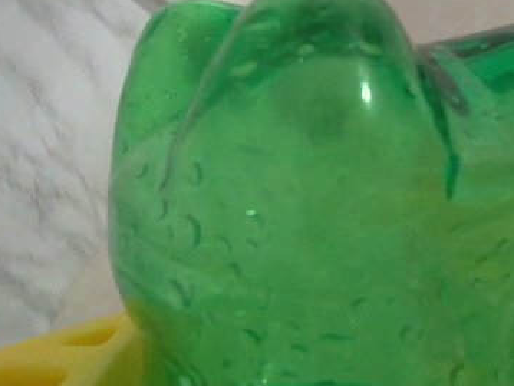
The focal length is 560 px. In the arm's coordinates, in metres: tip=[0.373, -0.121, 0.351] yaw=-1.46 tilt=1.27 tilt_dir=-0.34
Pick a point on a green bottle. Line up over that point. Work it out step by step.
Green bottle: pixel (381, 238)
Where the gripper would land: (341, 340)
Gap right in the picture ≈ -0.027 m (measured in the arm's xy plane; from this camera angle, the point appears right of the landing spot)
Gap up in the picture ≈ 0.004 m
Picture right, in the arm's axes = (cos(yaw), sin(yaw)) = (cos(-1.46), sin(-1.46)) = (0.111, -0.994)
Picture up, in the arm's axes = (-sin(yaw), cos(yaw)) = (0.994, 0.111)
Move = gap right × picture right + gap up × picture up = -0.027 × (0.111, -0.994) + 0.004 × (0.994, 0.111) = (0.001, 0.027) m
Target = tip + move = (0.373, -0.121) + (0.001, 0.027) = (0.374, -0.094) m
Distance to move = √(0.001² + 0.027²) = 0.027 m
Lined up to begin with (within 0.02 m)? 0.027 ≥ 0.02, so no
